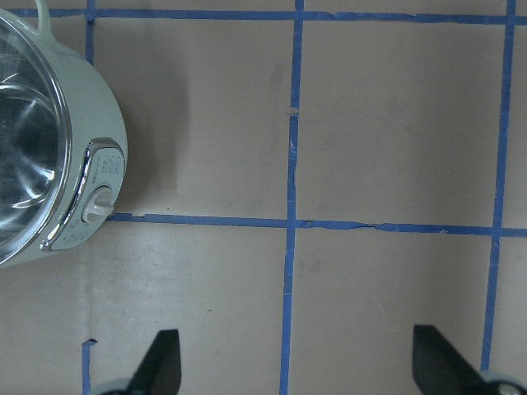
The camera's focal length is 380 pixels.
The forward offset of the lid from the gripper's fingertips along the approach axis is 261 mm.
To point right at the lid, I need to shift 261 mm left and 123 mm up.
